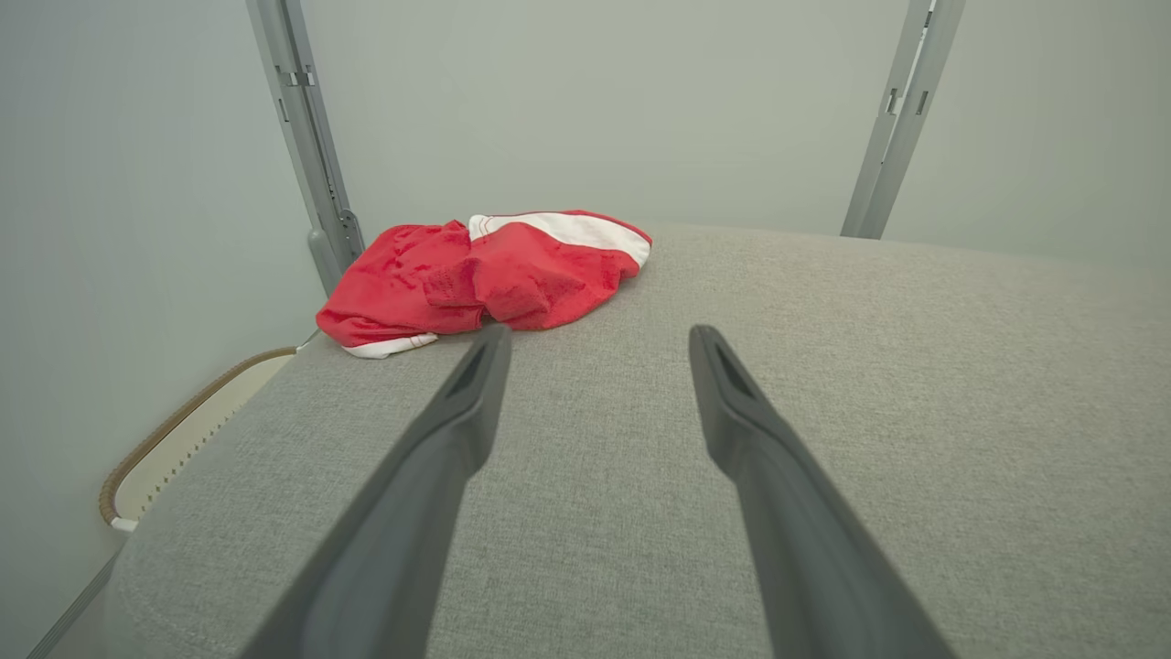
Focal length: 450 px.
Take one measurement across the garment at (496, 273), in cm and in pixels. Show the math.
True size ≈ 27.5 cm
Edge pixels: (326, 303), (651, 246)
Apparent size = √((651 − 326)² + (303 − 246)²) = 330 px
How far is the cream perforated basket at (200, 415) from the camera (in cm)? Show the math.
True size ≈ 26.1 cm
Edge pixels: (105, 519), (256, 355)
Apparent size = √((256 − 105)² + (519 − 355)²) = 223 px
Depth = focal length × true size / apparent size = 450 × 26.1 / 223 = 52.7 cm
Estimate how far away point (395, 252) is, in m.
0.42
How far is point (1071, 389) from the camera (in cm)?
27.5
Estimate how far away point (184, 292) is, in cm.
54.6
